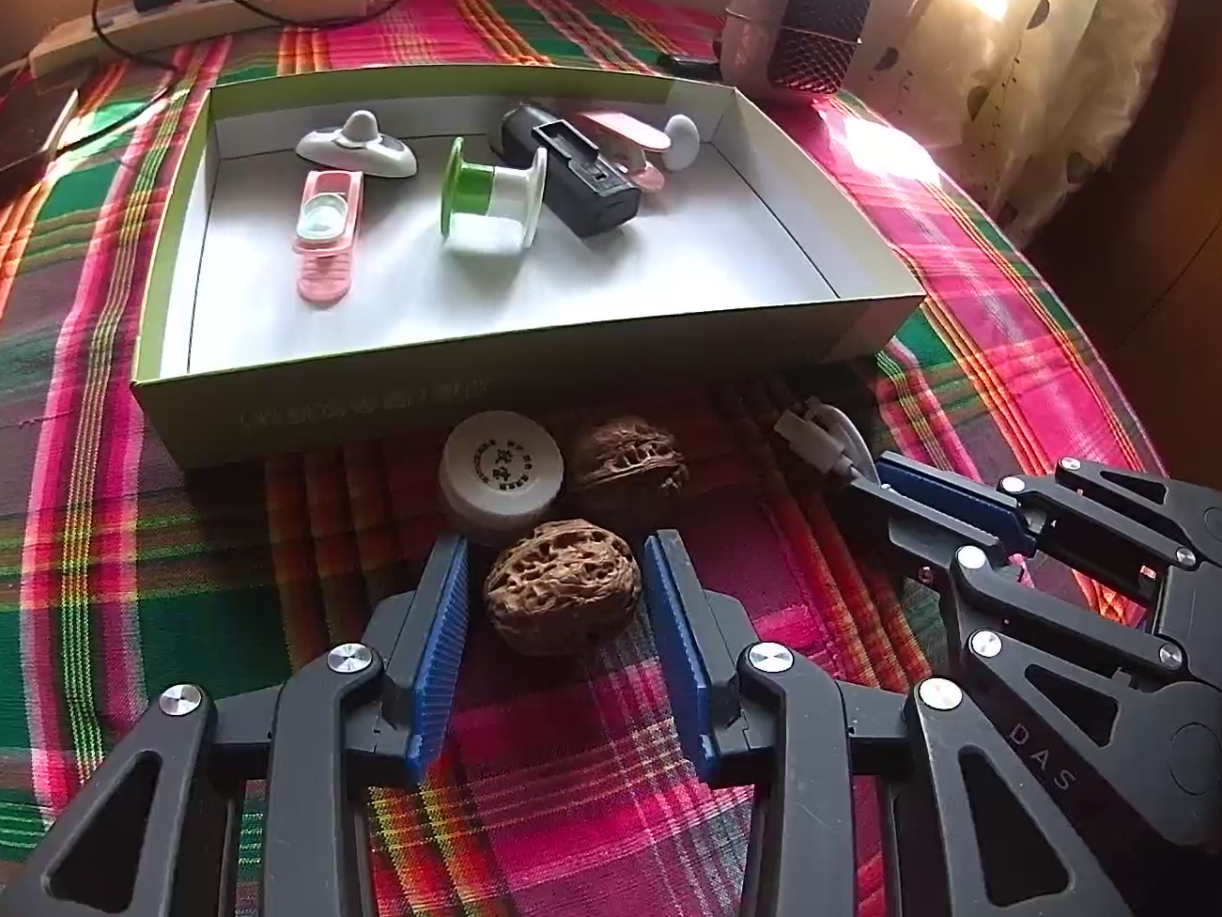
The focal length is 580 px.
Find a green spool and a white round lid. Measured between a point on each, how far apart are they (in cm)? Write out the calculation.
Green spool: pixel (492, 199), depth ≈ 17.4 cm
White round lid: pixel (500, 471), depth ≈ 12.2 cm
Difference across the image ≈ 7.8 cm
Depth difference = 17.4 − 12.2 = 5.2 cm
Straight-line distance = √(difference across the image² + depth difference²) = √(7.8² + 5.2²) = 9.4 cm
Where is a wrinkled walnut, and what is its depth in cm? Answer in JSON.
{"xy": [564, 586], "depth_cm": 10.4}
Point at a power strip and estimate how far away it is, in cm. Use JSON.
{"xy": [208, 12], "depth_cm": 26.5}
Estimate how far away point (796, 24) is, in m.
0.285
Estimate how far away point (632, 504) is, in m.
0.125
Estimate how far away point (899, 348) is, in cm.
20.9
